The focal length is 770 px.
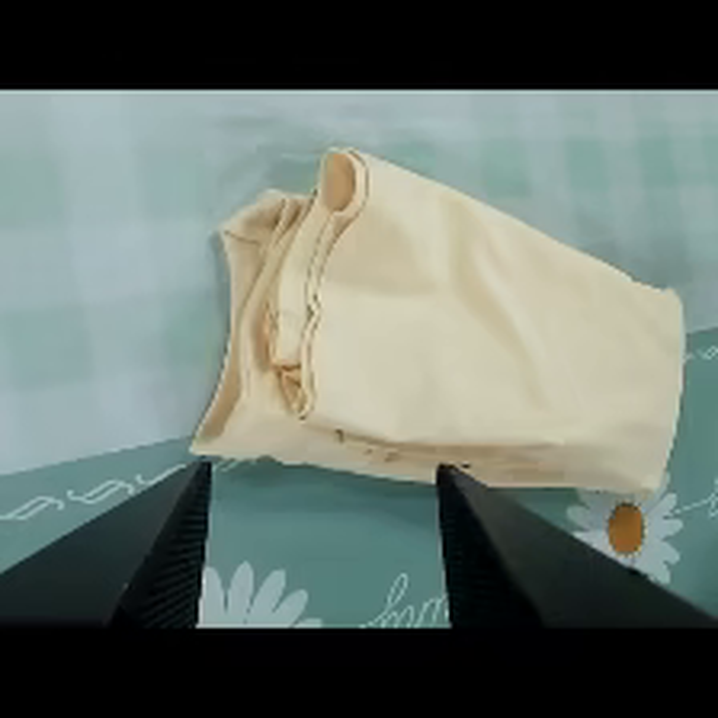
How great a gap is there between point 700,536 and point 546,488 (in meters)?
0.17

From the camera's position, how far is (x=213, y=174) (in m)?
0.41

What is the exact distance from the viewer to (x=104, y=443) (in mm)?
380

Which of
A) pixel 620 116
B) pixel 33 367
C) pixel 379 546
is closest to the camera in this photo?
pixel 33 367

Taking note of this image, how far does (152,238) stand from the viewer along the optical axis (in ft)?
1.29

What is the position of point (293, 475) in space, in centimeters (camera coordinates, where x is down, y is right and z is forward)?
(5.8, -2.3, 43.0)

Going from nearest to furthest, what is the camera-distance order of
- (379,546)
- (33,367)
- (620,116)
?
1. (33,367)
2. (379,546)
3. (620,116)

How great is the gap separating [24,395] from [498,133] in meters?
0.34

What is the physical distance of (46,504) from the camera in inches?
14.41

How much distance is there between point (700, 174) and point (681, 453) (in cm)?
22.0

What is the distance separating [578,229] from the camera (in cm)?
54.1

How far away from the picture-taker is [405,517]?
0.47 meters

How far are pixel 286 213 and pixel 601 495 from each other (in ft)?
1.01

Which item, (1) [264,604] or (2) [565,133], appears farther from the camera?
(2) [565,133]

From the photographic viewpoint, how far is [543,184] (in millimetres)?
526

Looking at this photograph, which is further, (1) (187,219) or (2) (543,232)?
(2) (543,232)

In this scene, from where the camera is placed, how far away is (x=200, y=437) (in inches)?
15.77

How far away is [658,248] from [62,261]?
432mm

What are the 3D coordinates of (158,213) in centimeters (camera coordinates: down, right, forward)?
(-8.2, -9.1, 39.7)

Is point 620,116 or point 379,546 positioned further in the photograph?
point 620,116

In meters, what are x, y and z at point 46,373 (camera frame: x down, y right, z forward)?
(0.001, -0.138, 0.368)

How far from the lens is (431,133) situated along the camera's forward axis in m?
0.48

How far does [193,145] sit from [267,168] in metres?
0.04
